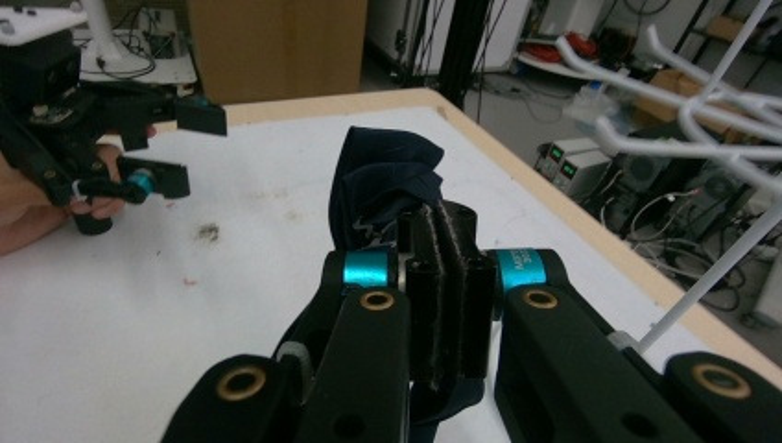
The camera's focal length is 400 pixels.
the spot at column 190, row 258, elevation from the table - 0.000m.
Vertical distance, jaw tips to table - 0.178m.
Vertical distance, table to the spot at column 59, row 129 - 0.108m.
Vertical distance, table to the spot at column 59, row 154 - 0.099m.
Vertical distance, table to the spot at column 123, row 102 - 0.104m.
